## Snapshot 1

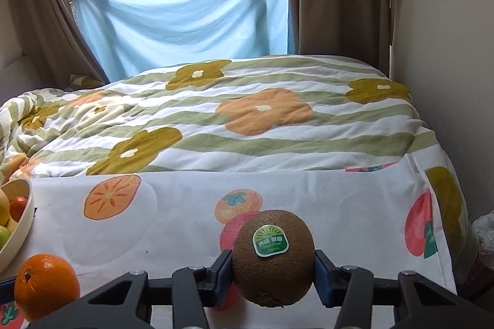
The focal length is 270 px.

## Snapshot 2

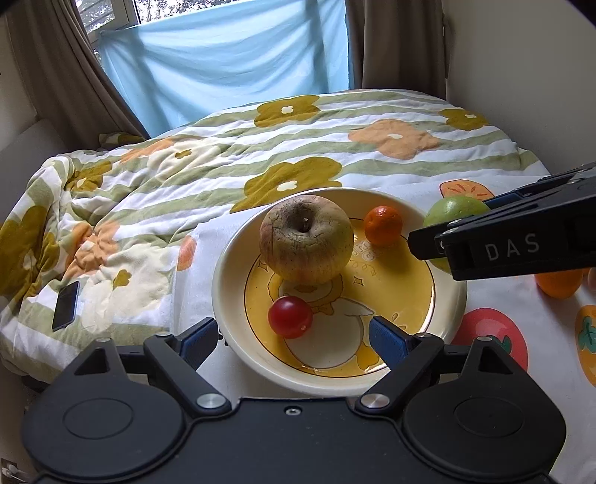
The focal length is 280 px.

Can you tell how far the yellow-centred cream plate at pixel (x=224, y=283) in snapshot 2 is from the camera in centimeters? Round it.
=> 22 centimetres or so.
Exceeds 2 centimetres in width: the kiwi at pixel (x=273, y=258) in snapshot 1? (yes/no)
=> Yes.
